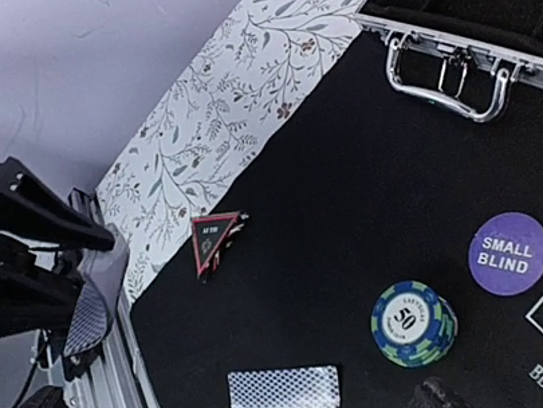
### Which one is farther, camera-wise: the spot at [61, 157] or the spot at [10, 168]?
the spot at [61, 157]

### Estimate, in the real 3D scene, the distance from the spot at [425, 340] to the spot at [93, 314].
approx. 16.3 centimetres

### How far does the camera sit from the spot at [51, 235]?
approx. 20.7 centimetres

